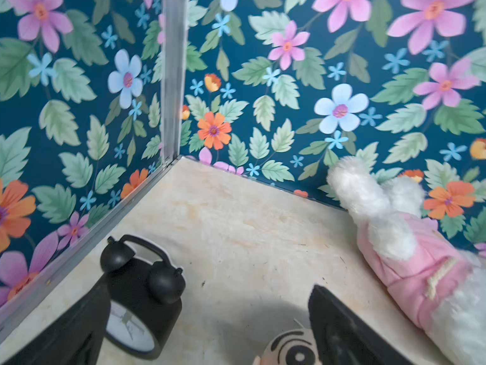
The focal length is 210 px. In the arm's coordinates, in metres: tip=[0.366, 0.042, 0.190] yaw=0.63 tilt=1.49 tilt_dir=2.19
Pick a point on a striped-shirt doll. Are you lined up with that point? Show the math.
Striped-shirt doll: pixel (290, 350)
Going straight down, the gripper lands: below the image
Gap right in the image ≈ 0.088 m
Gap up in the image ≈ 0.027 m
Image right, in the arm's axes = (cos(yaw), sin(yaw)) = (cos(0.63), sin(0.63)) = (0.808, 0.589)
Image up, in the arm's axes = (-sin(yaw), cos(yaw)) = (-0.589, 0.808)
Move = gap right * image right + gap up * image up = 0.088 * (0.808, 0.589) + 0.027 * (-0.589, 0.808) = (0.055, 0.074) m
Target = tip + move = (0.366, 0.042) + (0.055, 0.074) = (0.421, 0.116) m
Length of the move = sqrt(0.055^2 + 0.074^2) = 0.092 m
Lined up (within 0.02 m)? 0.092 >= 0.02, so no
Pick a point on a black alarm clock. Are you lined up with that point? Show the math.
Black alarm clock: pixel (140, 301)
Going straight down, the gripper lands: below the image
Gap right in the image ≈ -0.047 m
Gap up in the image ≈ 0.046 m
Image right, in the arm's axes = (cos(yaw), sin(yaw)) = (cos(0.63), sin(0.63)) = (0.808, 0.589)
Image up, in the arm's axes = (-sin(yaw), cos(yaw)) = (-0.589, 0.808)
Move = gap right * image right + gap up * image up = -0.047 * (0.808, 0.589) + 0.046 * (-0.589, 0.808) = (-0.065, 0.009) m
Target = tip + move = (0.366, 0.042) + (-0.065, 0.009) = (0.301, 0.051) m
Length of the move = sqrt((-0.065)^2 + 0.009^2) = 0.066 m
Lined up (within 0.02 m)? 0.066 >= 0.02, so no
